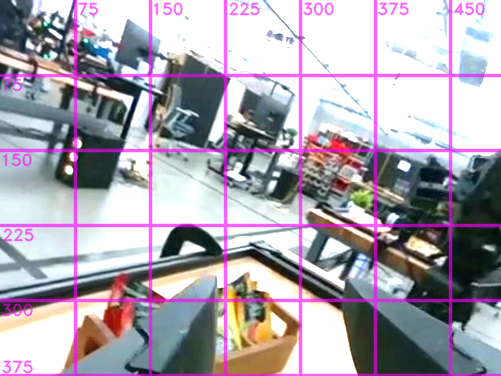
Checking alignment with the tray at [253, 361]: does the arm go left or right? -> The tray at [253, 361]? left.
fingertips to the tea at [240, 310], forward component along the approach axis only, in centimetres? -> Around 27.4 cm to go.
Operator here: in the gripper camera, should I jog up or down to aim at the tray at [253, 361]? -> That's a move down.
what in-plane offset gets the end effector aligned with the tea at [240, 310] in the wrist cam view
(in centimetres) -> 2.4 cm left and 17.2 cm down to line up with the tea at [240, 310].
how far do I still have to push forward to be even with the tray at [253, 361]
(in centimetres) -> 24.6 cm along the approach axis.
